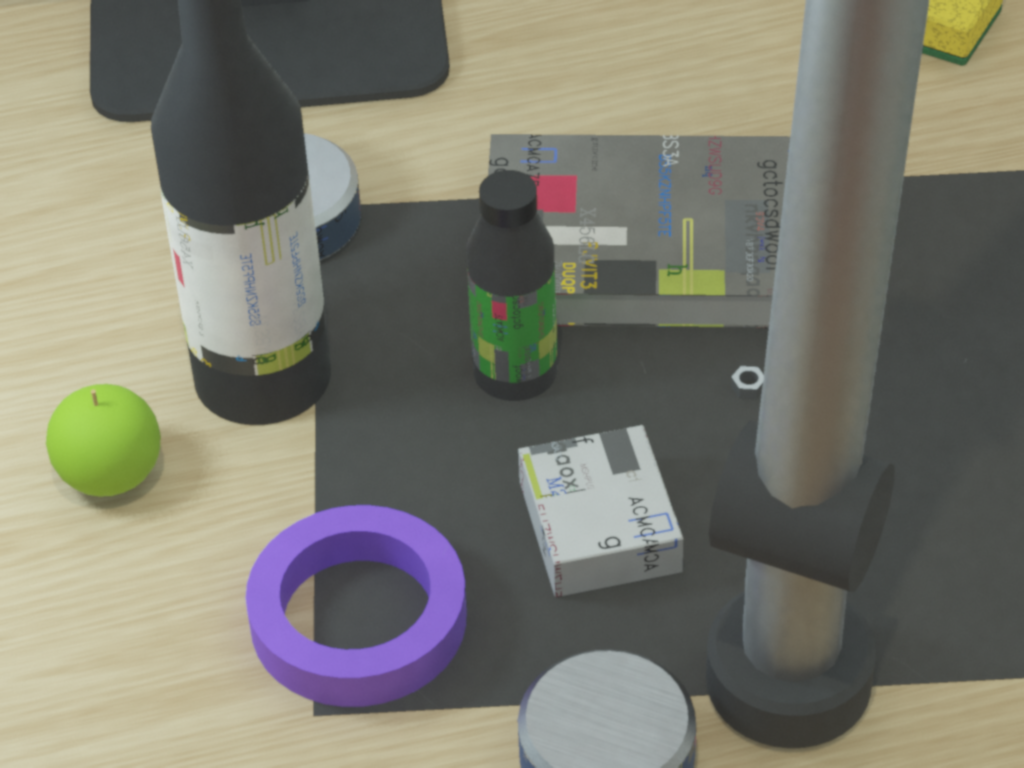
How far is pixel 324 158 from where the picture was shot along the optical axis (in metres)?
1.556

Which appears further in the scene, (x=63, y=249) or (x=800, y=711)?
(x=63, y=249)

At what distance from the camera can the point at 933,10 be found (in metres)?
1.639

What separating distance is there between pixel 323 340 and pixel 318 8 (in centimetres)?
31.3

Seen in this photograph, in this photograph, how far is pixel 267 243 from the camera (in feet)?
4.491

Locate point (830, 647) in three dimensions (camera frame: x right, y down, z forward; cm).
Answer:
(15.2, 12.5, 128.6)

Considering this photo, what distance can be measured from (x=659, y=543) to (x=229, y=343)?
251mm

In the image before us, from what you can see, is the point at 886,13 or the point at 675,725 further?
the point at 675,725

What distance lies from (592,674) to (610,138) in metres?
0.394

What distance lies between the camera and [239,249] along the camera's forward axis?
1366 mm

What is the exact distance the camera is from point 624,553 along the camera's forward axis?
1.364 meters

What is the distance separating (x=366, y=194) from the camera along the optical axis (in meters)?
1.586

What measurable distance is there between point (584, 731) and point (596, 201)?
1.226 feet

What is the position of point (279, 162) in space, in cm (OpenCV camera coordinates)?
(-11.5, -11.0, 133.9)

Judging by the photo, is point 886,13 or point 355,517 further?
point 355,517

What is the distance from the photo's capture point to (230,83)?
4.299 feet

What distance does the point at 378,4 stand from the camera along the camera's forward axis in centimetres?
168.9
